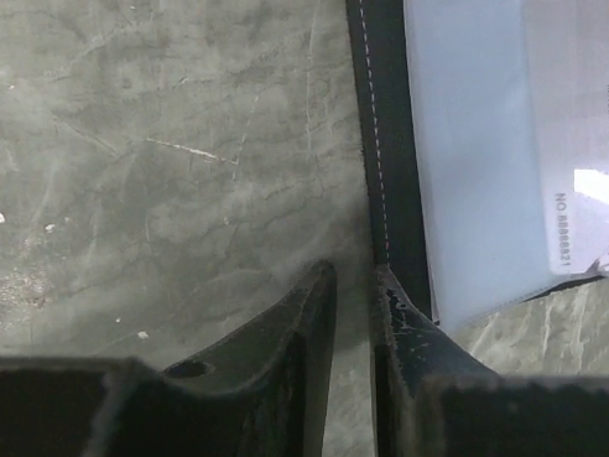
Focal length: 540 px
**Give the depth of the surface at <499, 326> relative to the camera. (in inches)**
From the lens, the surface at <499, 326> is about 6.8 in away.

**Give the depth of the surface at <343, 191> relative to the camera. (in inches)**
From the lens, the surface at <343, 191> is about 5.8 in away.

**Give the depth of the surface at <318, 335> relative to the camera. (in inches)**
From the lens, the surface at <318, 335> is about 4.4 in away.

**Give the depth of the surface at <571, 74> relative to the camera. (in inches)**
From the lens, the surface at <571, 74> is about 5.5 in away.

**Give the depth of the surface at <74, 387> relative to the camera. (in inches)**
From the lens, the surface at <74, 387> is about 1.4 in away.

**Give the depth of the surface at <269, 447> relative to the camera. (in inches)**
From the lens, the surface at <269, 447> is about 2.5 in away.

